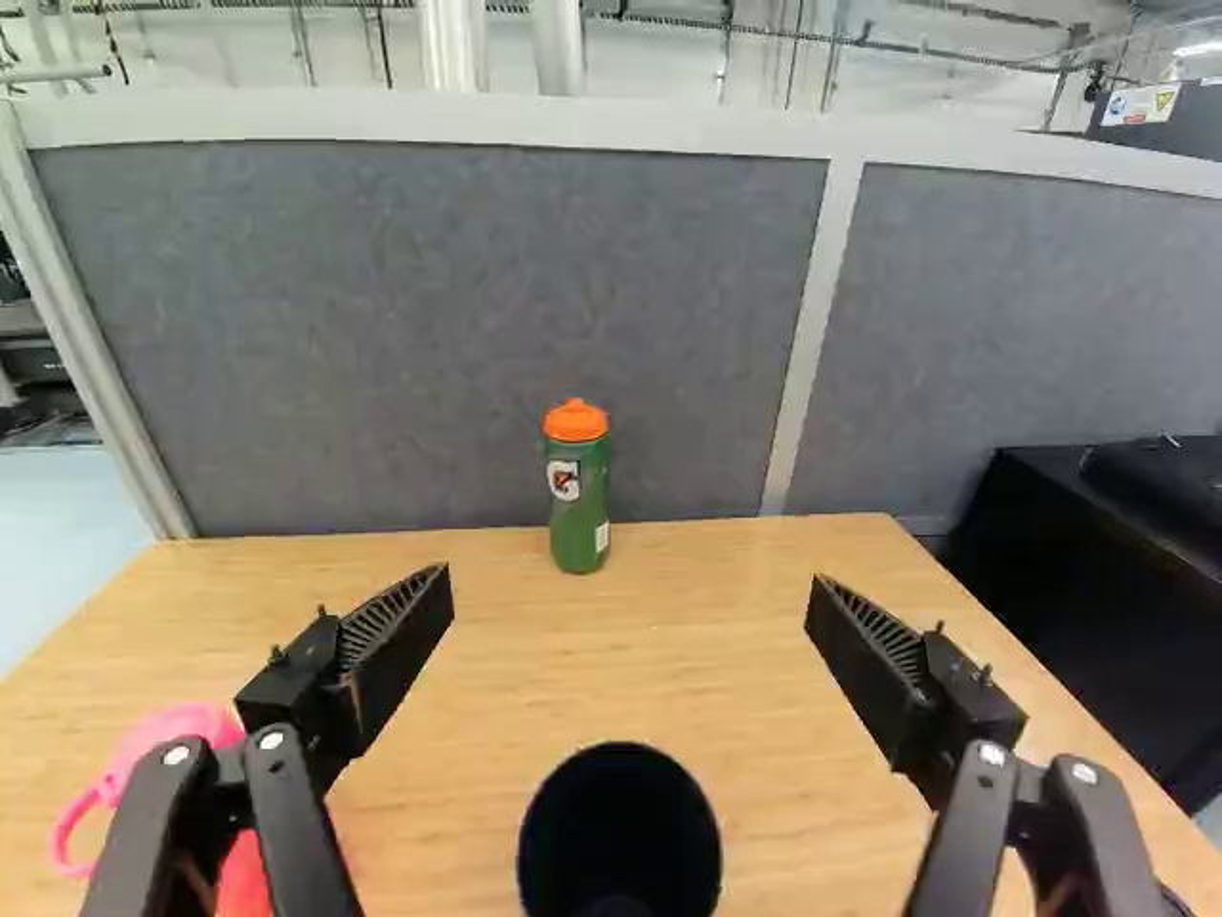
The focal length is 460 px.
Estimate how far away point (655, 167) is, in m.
0.484
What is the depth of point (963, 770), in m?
0.099
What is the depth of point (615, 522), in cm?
70.9
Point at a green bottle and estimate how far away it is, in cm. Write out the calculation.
Location: (575, 428)
Edge pixels: (548, 485), (606, 485)
Span in the image = 606 - 548 = 58 px
Physical span: about 6.4 cm
Distance from the camera = focal length * physical span / span in the image = 460 * 6.4 / 58 = 50.8 cm
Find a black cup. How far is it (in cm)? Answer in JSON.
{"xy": [617, 841], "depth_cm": 25.6}
